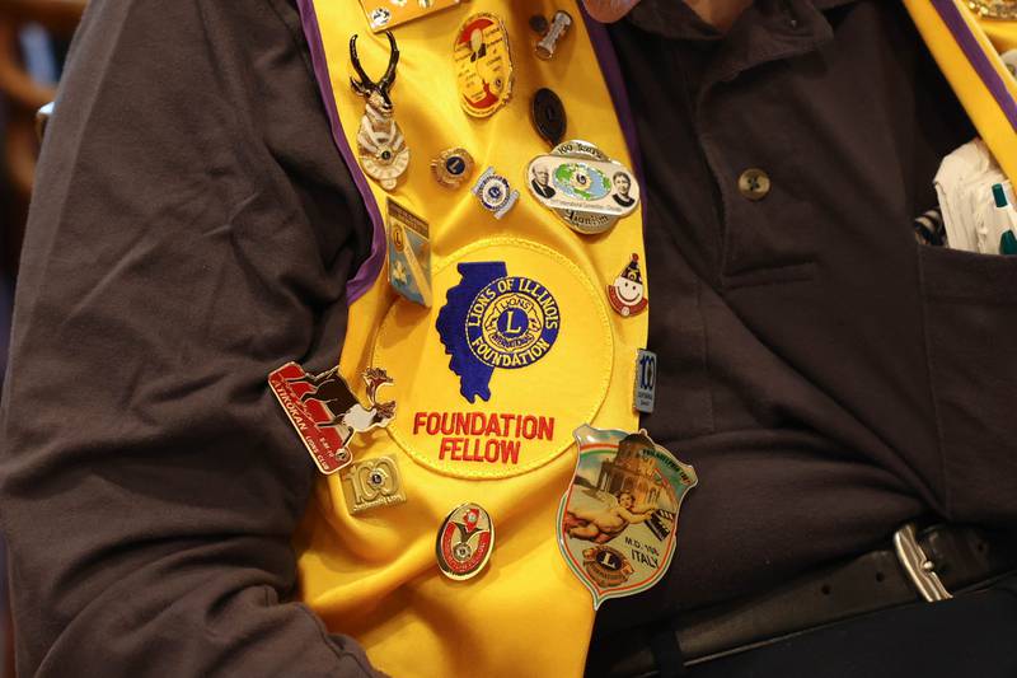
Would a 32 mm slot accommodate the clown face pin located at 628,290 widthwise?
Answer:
yes
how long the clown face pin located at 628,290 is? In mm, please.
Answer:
27
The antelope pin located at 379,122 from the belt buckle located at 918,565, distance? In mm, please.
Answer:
298
